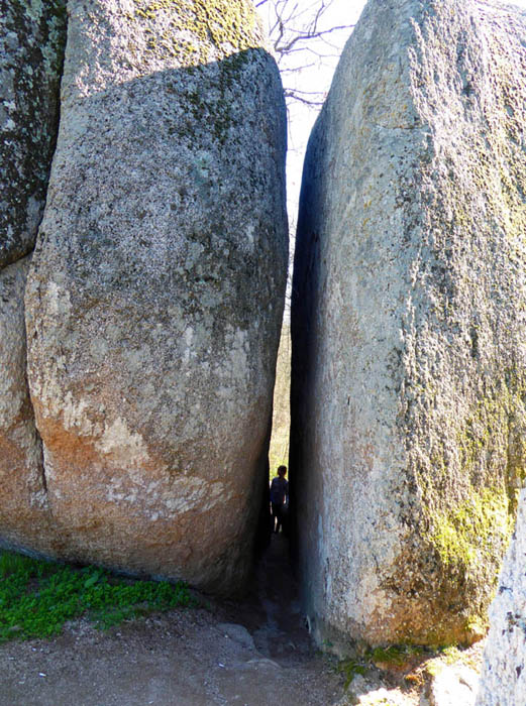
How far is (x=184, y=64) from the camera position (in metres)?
4.29

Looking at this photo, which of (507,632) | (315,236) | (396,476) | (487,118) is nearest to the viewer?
(507,632)

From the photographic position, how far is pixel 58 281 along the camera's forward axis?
3.79 m

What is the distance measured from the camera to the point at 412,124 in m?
3.67

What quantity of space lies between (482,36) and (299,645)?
180 inches

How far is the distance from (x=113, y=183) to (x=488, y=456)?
3.05 meters

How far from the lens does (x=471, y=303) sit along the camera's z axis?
3.69 metres

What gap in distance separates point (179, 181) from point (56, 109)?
3.58 ft

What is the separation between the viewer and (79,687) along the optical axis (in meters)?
3.25

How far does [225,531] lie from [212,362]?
1400mm

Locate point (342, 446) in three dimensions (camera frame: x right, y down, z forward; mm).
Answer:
(530, 620, 3861)

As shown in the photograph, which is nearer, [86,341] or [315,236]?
[86,341]

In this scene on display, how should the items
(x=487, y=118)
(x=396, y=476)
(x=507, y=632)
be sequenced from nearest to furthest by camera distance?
1. (x=507, y=632)
2. (x=396, y=476)
3. (x=487, y=118)

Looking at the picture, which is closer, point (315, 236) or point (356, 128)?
point (356, 128)

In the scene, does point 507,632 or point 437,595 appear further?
point 437,595

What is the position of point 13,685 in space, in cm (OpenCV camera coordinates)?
(-136, 182, 318)

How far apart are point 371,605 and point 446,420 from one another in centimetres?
120

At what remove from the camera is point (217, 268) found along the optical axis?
4.09 m

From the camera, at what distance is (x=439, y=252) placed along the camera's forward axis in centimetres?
360

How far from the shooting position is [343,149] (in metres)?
4.26

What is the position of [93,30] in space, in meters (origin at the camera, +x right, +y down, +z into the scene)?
(-1.20, -2.28, 4.11)

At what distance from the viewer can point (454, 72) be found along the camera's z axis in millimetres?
3889

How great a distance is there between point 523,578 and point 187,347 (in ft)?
9.34
